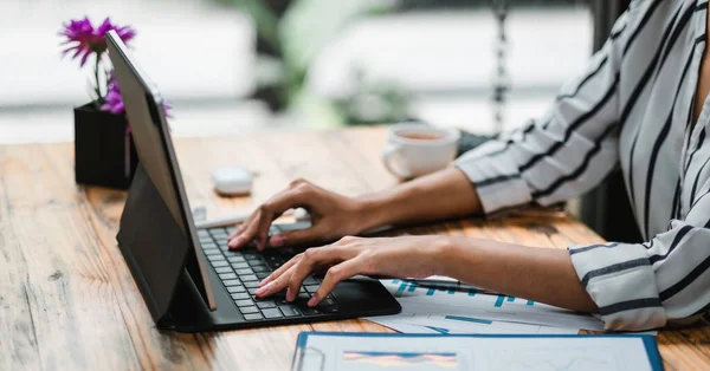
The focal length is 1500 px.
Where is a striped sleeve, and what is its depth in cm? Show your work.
Position in the image: (556, 141)
Edges: (485, 212), (630, 32)
Size in the image = √((630 − 485)² + (212 − 32)²) = 231 px
True size ≈ 27.8 cm
Distance = focal length × true size / size in the image = 1500 × 27.8 / 231 = 180.5 cm
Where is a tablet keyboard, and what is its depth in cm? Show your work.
Position in the image: (256, 271)
Edges: (198, 234), (337, 312)
Size in the image = √((337 − 198)² + (312 − 234)²) = 159 px
True size ≈ 16.7 cm
Distance = focal length × true size / size in the image = 1500 × 16.7 / 159 = 157.5 cm
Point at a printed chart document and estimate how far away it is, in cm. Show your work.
Position in the image: (477, 312)
Edges: (368, 319), (602, 324)
Size in the image = √((602 − 368)² + (324 − 319)²) = 234 px
True size ≈ 23.4 cm
Distance = focal length × true size / size in the image = 1500 × 23.4 / 234 = 150.0 cm
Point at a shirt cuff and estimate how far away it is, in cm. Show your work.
Position in the image: (620, 285)
Edges: (588, 246), (656, 327)
Size in the image = √((656 − 588)² + (327 − 246)²) = 106 px
True size ≈ 10.3 cm
Distance = focal length × true size / size in the image = 1500 × 10.3 / 106 = 145.8 cm
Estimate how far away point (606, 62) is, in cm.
178.0
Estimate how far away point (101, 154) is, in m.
1.820
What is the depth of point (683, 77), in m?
1.652
